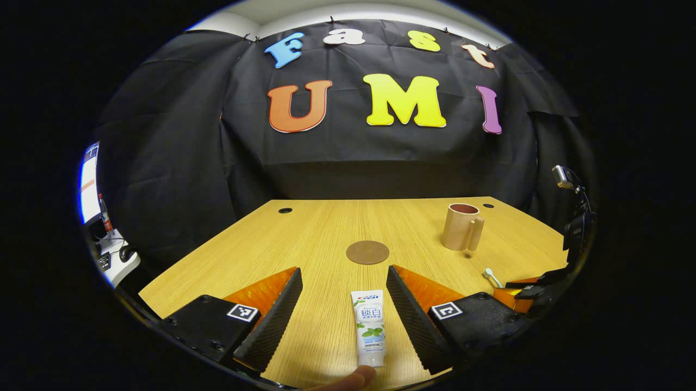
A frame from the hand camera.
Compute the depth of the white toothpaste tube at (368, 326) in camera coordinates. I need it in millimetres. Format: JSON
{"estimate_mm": 158}

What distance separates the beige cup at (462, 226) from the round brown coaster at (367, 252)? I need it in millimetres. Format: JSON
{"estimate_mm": 203}

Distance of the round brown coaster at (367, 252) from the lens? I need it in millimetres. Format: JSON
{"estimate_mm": 337}

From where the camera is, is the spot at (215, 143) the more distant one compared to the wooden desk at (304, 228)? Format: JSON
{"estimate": true}

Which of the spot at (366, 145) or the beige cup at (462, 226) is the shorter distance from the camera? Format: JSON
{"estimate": "beige cup at (462, 226)"}

